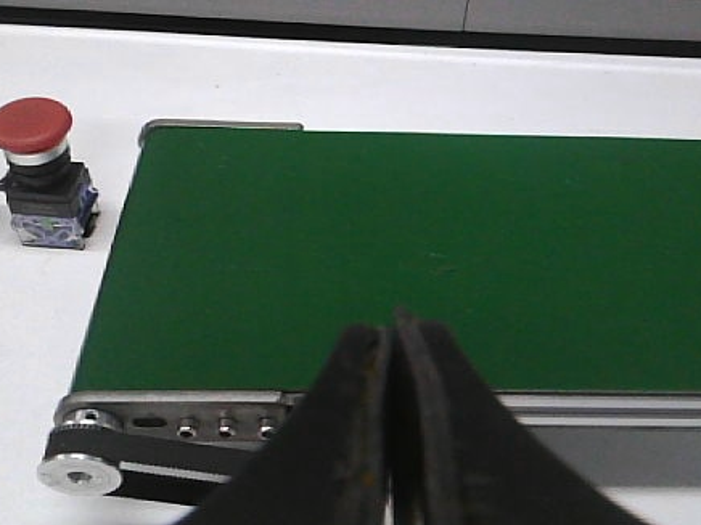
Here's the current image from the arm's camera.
What depth does the camera see the surface at (219, 162) at?
[1] 25.7 cm [2] 17.5 cm [3] 55.6 cm [4] 37.8 cm
Answer:
4
What depth does the camera see the red button at (28, 126) at?
[1] 38.0 cm [2] 17.4 cm
Answer:
1
Which has the larger distance to the camera, the surface at (71, 53) or the surface at (221, 415)?
[1] the surface at (221, 415) [2] the surface at (71, 53)
Answer:
2
Estimate the distance that separates the surface at (221, 415) and the red button at (28, 126).
[1] 9.0 cm [2] 18.1 cm [3] 36.1 cm
Answer:
2
Estimate the camera's range to the surface at (49, 337).
[1] 26.9 cm [2] 18.5 cm [3] 57.1 cm [4] 39.2 cm
Answer:
4
If you measured straight from the surface at (116, 411) to the surface at (71, 53) with a ruler, what would you get?
[1] 82.8 cm [2] 33.7 cm [3] 52.8 cm
Answer:
2
Tell me which of the surface at (79, 406) and the surface at (97, 90) is more distant from the lens.
[1] the surface at (97, 90) [2] the surface at (79, 406)
Answer:
1
how far away is the surface at (116, 411) from the camera in this shot
[1] 19.5 cm [2] 29.6 cm
Answer:
2
